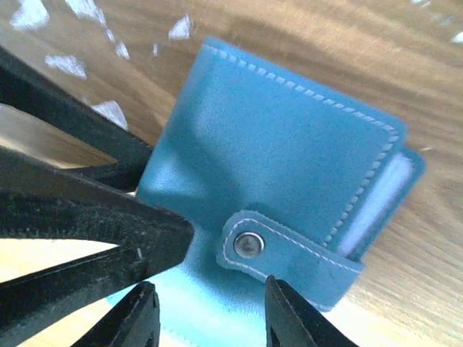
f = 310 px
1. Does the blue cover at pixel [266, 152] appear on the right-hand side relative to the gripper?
yep
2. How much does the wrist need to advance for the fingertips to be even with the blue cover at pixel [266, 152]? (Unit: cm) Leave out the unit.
2
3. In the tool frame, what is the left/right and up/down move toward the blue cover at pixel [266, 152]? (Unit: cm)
2 right, 4 up
